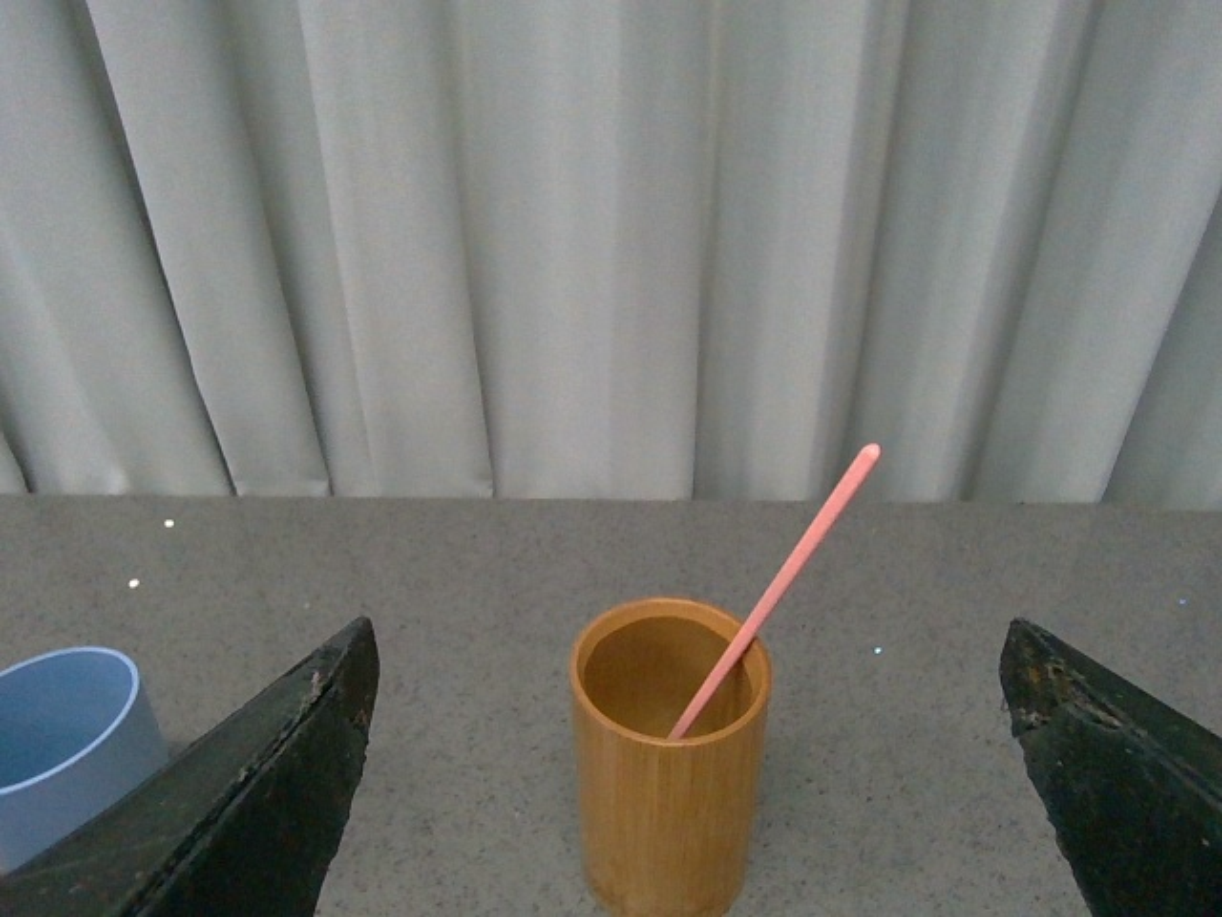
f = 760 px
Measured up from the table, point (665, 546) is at 0 inches.
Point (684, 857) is 2 inches above the table.
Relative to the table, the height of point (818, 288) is 7 inches.
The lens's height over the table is 14 inches.
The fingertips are 11 inches off the table.
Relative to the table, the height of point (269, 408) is 3 inches.
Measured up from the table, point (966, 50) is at 13 inches.
